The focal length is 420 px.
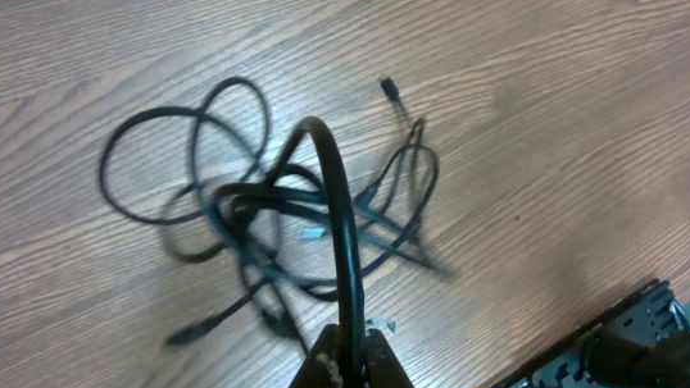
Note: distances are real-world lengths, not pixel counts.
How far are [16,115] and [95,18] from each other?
0.117m

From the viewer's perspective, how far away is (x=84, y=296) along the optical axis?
0.397 meters

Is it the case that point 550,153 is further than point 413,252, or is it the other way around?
point 550,153

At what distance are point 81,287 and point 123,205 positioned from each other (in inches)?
3.35

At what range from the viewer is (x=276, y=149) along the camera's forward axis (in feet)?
1.461

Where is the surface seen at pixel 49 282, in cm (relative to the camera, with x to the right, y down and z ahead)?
(-27.3, 8.2, 39.1)

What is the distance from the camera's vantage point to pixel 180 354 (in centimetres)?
41.4

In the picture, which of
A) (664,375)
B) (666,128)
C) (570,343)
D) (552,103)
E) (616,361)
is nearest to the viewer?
(664,375)

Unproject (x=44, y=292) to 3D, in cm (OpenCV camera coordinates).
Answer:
(-27.7, 9.1, 39.0)

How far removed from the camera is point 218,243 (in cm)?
42.7

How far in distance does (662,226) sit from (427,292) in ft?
1.213

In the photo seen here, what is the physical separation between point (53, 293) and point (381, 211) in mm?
330

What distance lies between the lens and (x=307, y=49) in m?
0.459

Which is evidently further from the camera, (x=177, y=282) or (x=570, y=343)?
(x=570, y=343)

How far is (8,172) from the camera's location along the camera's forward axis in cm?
38.8

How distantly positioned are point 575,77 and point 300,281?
1.452ft

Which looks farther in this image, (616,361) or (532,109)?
(532,109)

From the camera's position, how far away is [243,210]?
435mm

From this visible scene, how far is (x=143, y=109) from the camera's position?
16.41 inches

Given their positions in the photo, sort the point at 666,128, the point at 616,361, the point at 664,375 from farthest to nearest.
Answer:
the point at 666,128 → the point at 616,361 → the point at 664,375

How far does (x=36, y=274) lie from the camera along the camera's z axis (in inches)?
15.30

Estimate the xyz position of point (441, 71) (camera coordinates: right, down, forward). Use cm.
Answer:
(11.6, -14.7, 49.6)

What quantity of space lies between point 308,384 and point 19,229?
434 mm
